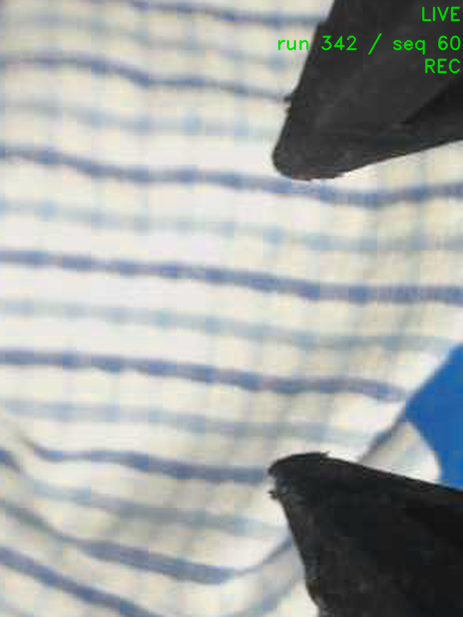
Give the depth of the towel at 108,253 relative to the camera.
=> Approx. 31.8 centimeters
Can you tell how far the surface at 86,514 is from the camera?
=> Approx. 31.8 centimeters
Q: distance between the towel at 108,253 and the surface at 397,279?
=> Approx. 7.9 centimeters
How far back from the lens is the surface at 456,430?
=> Approx. 31.4 centimeters
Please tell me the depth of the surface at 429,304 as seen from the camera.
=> Approx. 30.9 centimeters
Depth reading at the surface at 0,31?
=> Approx. 32.4 centimeters
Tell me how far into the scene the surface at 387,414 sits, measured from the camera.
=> Approx. 30.7 centimeters
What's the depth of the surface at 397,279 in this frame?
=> Approx. 31.1 centimeters
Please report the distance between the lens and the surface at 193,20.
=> Approx. 32.6 centimeters
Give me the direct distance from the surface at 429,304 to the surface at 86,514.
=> Approx. 10.9 centimeters
